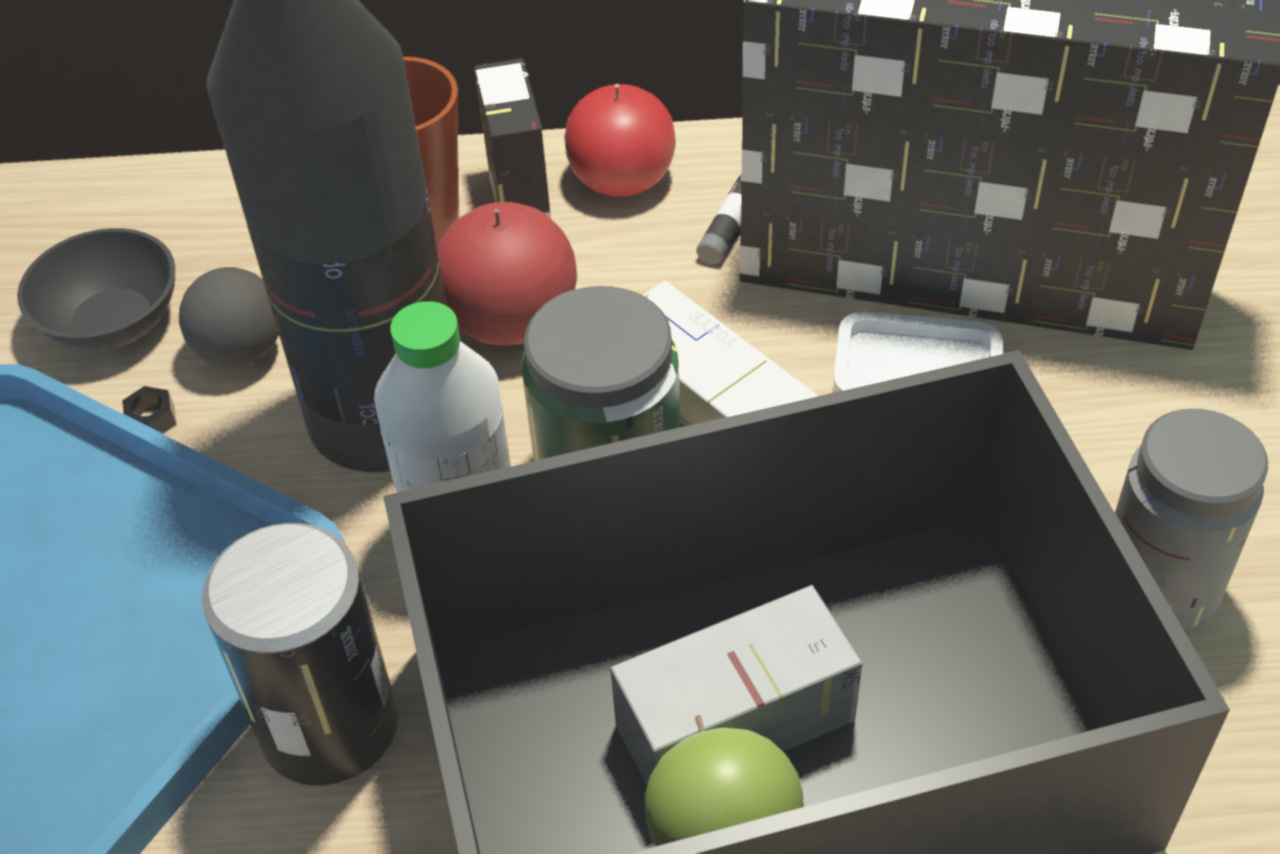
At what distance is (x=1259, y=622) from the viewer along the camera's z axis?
79.9cm

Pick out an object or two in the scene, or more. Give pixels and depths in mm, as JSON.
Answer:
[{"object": "jar", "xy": [598, 371], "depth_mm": 785}, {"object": "bottle", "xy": [438, 403], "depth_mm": 753}]

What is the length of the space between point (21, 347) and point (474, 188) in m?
0.287

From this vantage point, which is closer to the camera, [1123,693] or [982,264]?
[1123,693]

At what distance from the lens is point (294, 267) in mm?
769

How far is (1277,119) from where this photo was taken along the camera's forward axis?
104.5cm

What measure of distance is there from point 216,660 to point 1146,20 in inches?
21.71

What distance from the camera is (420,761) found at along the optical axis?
2.513 ft

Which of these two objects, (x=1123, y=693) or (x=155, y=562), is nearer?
(x=1123, y=693)

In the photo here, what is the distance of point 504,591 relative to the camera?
0.782 meters

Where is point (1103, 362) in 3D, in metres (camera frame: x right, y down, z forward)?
(0.259, -0.036, 0.914)

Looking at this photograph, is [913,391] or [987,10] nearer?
[913,391]

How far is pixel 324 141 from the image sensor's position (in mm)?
710

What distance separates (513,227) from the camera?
2.933 feet

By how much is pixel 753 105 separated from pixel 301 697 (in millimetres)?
389

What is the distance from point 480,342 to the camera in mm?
941

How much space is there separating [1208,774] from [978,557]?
15.1cm

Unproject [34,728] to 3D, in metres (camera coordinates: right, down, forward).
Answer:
(-0.290, 0.144, 0.781)
